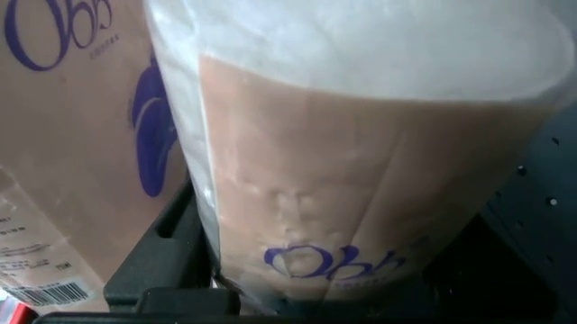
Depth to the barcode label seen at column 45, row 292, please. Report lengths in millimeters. It's about 121 mm away.
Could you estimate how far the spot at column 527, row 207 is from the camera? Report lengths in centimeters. Approximately 19.1 cm.
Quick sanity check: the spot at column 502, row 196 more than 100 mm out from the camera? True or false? true
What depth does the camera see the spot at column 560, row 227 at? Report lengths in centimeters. That's 17.5 cm.
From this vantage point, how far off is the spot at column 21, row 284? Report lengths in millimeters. Estimated at 113 mm.
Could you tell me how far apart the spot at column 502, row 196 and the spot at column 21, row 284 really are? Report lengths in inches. ~10.7 in
